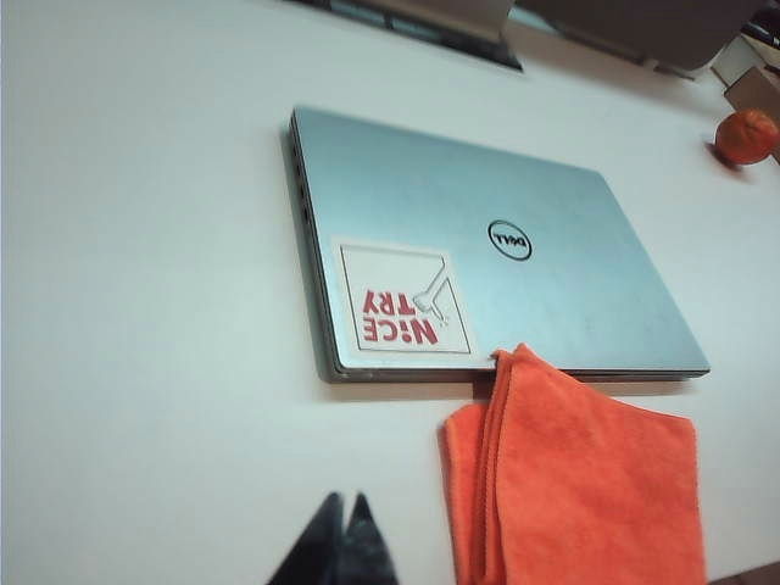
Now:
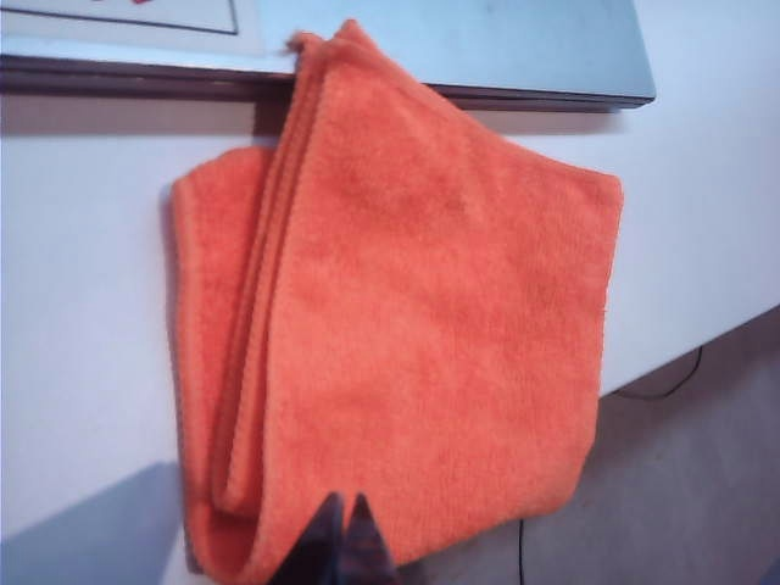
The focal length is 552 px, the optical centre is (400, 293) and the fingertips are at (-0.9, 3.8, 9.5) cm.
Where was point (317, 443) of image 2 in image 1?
[527, 560]
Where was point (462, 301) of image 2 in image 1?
[598, 493]
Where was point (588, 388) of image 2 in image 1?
[694, 560]
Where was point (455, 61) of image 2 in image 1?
[573, 355]
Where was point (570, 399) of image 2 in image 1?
[683, 566]
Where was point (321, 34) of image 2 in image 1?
[507, 350]
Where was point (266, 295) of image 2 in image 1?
[491, 476]
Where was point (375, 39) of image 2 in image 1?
[533, 350]
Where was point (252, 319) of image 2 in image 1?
[486, 488]
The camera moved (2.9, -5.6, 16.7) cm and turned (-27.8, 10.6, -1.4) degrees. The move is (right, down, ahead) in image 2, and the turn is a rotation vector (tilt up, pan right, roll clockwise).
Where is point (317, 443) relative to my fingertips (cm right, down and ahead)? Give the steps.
In image 1: (527, 560)
Lens distortion: small
With the camera's turn undone = (527, 560) rotated by (27.8, -10.6, 1.4) degrees = (411, 272)
Parallax in y = 272 - 443 = -171 px
Pixels from centre = 272 - 293 = -21 px
Depth = (focal length * move down - pixels from centre * move ahead) / parallax = (552 * (-5.6) - (-21) * 16.7) / (-171) = (-3091.2 - (-350.7)) / (-171) = -2740.5 / (-171) = 16.0 cm
Right of the camera = (x - centre x) * depth / focal length = (317 - 400) * 16.0 / 552 = -2.4 cm
Down from the camera = (y - centre y) * depth / focal length = (443 - 293) * 16.0 / 552 = 4.3 cm
Offset = (right, down, depth) - fingertips = (-2.4, 4.3, 16.0) - (-0.9, 3.8, 9.5) = (-1.5, 0.5, 6.5) cm
Between the fingers? no
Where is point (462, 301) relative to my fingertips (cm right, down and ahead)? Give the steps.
In image 1: (598, 493)
Lens distortion: small
With the camera's turn undone = (598, 493) rotated by (27.8, -10.6, 1.4) degrees = (479, 216)
Parallax in y = 216 - 301 = -85 px
Pixels from centre = 216 - 293 = -77 px
Depth = (focal length * move down - pixels from centre * move ahead) / parallax = (552 * (-5.6) - (-77) * 16.7) / (-85) = (-3091.2 - (-1285.9)) / (-85) = -1805.3 / (-85) = 21.2 cm
Right of the camera = (x - centre x) * depth / focal length = (462 - 400) * 21.2 / 552 = 2.4 cm
Down from the camera = (y - centre y) * depth / focal length = (301 - 293) * 21.2 / 552 = 0.3 cm
Offset = (right, down, depth) - fingertips = (2.4, 0.3, 21.2) - (-0.9, 3.8, 9.5) = (3.3, -3.5, 11.7) cm
Between the fingers? no
